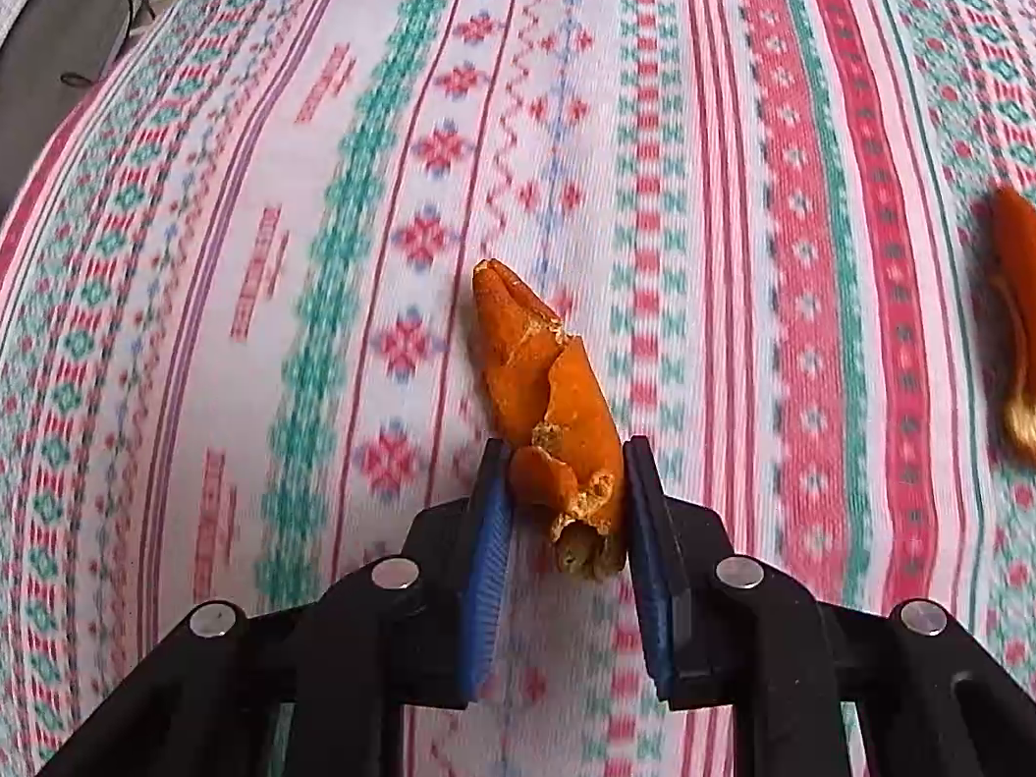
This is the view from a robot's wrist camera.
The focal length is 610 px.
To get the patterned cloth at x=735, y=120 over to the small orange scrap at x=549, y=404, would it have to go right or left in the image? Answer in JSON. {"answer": "left"}
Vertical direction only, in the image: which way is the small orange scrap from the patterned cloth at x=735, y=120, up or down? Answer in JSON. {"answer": "down"}
